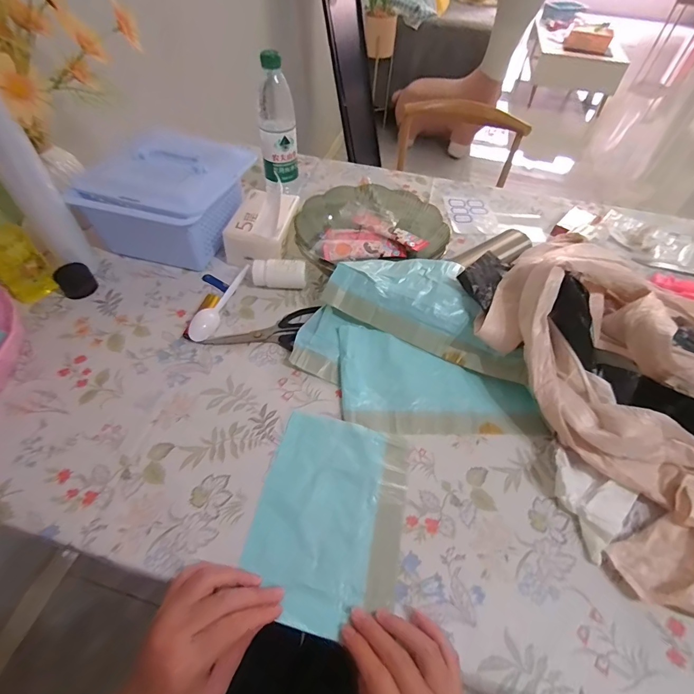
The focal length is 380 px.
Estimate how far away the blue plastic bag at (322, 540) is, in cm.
38.1
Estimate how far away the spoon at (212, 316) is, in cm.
55.4
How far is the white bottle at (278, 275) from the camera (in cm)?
56.9
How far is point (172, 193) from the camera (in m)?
0.537
